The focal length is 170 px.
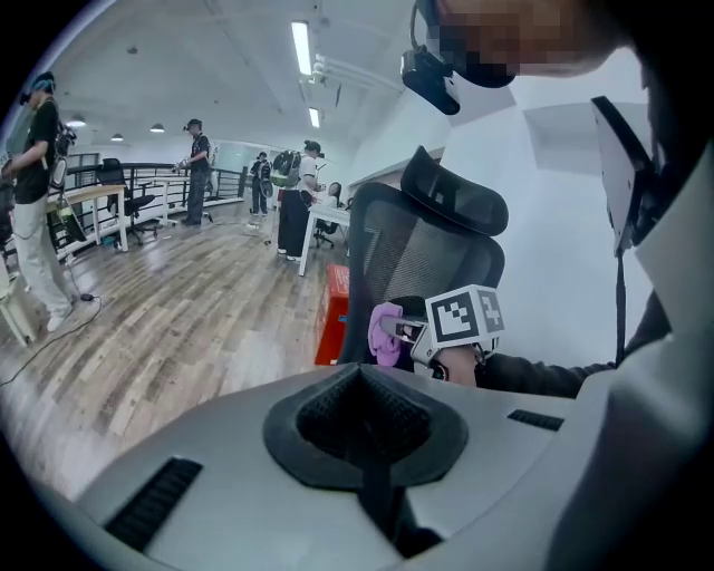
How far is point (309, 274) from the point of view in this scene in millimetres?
1995

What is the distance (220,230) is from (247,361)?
103.87 inches

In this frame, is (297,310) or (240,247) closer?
(297,310)

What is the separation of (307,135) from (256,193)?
7.104 feet

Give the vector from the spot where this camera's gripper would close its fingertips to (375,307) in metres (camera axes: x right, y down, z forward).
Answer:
(0.033, 0.002, 0.265)

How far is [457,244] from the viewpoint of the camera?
0.444m

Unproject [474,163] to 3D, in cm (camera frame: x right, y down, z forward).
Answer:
(45.4, -46.4, 49.1)

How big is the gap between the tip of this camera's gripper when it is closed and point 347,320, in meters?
0.259

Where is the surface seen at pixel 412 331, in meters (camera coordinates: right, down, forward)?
(0.087, 0.078, 0.255)

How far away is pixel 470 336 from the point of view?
0.166 meters

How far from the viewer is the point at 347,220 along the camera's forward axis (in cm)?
170.0

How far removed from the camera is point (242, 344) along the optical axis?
913 mm

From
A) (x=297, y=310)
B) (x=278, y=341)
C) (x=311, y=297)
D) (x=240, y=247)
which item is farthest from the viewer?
(x=240, y=247)

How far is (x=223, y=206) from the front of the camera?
3726 mm

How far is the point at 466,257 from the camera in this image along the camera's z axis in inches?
18.21

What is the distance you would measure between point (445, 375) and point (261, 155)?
4897 millimetres

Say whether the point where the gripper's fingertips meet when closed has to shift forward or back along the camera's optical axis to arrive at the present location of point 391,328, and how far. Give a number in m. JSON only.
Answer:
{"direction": "forward", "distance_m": 0.182}

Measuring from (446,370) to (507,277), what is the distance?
53.6cm

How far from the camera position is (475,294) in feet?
0.573

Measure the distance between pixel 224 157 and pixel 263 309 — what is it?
4939mm

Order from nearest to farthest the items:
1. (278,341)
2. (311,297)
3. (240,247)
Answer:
(278,341)
(311,297)
(240,247)

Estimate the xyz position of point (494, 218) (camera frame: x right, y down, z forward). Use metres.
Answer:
(0.403, -0.191, 0.395)

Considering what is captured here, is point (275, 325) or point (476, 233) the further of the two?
point (275, 325)

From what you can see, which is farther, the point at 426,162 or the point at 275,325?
the point at 275,325

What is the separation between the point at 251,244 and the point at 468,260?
263.8 cm

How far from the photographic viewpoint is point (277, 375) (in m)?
0.830

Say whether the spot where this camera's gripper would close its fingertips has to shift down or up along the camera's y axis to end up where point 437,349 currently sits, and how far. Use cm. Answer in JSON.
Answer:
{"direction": "down", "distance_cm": 3.3}
